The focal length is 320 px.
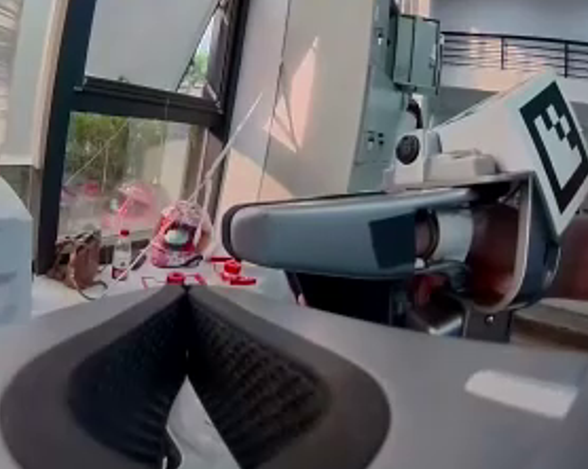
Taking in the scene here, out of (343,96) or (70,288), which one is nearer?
(70,288)

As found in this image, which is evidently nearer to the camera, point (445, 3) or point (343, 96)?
point (343, 96)

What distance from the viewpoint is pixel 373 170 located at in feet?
5.218

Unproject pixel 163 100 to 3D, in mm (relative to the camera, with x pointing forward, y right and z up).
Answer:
(1156, -521, 546)

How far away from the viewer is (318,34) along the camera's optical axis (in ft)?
4.164

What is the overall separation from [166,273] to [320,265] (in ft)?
4.058

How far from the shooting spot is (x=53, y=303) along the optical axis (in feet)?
2.809

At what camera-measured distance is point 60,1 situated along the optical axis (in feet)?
2.095

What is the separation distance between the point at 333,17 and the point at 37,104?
127.1 centimetres

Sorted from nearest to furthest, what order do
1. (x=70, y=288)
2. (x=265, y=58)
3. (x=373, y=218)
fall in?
(x=373, y=218) → (x=70, y=288) → (x=265, y=58)

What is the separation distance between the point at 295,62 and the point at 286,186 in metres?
0.581

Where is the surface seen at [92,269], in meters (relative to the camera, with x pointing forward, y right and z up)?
(1.029, -0.709, -0.166)

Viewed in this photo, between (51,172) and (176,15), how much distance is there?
2.977 feet

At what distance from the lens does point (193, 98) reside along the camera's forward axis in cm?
131.5

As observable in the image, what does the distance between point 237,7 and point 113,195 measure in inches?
46.37

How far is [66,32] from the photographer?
671mm

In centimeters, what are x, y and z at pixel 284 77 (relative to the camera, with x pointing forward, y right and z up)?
(138.1, -1.3, 71.8)

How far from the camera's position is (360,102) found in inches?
50.20

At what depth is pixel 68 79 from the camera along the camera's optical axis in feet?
2.443

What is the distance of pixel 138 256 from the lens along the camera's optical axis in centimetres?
120.1

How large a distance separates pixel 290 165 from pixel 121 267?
0.853 metres

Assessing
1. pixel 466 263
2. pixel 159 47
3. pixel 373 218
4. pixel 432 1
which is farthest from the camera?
pixel 432 1

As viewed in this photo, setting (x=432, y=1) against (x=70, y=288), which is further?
(x=432, y=1)
